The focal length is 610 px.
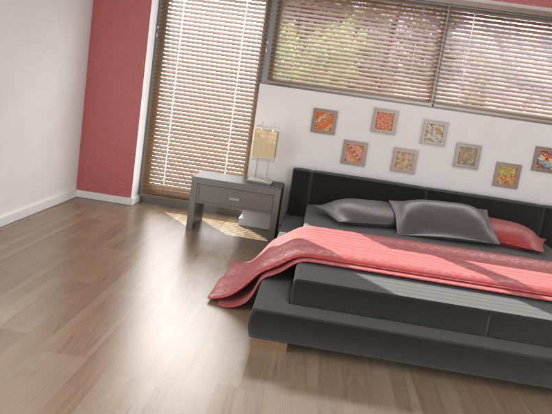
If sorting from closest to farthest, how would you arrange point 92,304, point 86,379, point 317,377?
point 86,379
point 317,377
point 92,304

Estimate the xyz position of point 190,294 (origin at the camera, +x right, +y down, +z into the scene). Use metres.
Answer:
(-0.47, 0.48, 3.39)

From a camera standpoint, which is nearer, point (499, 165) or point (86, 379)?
point (86, 379)

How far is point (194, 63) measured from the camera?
209 inches

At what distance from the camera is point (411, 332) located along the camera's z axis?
2.77 meters

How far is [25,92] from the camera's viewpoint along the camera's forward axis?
4.20 metres

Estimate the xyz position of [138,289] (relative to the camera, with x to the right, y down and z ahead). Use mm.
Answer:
(-746, 450, 3333)

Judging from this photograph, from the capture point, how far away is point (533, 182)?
4.98 meters

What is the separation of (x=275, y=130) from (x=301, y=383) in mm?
2878

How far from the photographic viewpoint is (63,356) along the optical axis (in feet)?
8.08

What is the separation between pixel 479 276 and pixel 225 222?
250cm

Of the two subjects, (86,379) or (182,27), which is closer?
(86,379)

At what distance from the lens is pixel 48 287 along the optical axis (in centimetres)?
318

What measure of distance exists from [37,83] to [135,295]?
2.00 m

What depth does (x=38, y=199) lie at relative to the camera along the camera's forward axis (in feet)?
15.3

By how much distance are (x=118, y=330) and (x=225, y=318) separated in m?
0.56

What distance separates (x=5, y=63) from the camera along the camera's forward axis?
3887 millimetres

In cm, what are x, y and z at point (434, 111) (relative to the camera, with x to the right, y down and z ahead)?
(127, -77, 494)

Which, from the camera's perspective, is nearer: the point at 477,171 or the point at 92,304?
the point at 92,304

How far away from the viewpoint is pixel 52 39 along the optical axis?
448 centimetres

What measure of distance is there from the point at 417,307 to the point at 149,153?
130 inches

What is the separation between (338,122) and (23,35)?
245 cm

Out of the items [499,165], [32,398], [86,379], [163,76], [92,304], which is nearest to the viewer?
[32,398]
